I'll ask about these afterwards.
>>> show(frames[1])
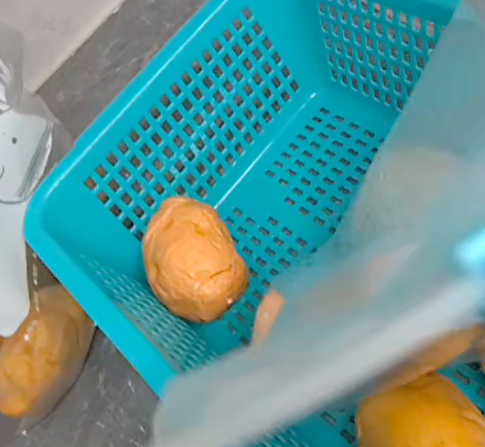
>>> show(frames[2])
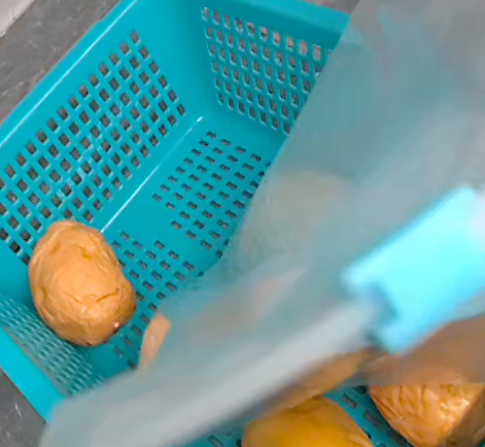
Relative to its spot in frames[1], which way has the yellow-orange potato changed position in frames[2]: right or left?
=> Left.
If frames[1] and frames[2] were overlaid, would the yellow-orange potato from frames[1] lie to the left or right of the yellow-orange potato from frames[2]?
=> Right.
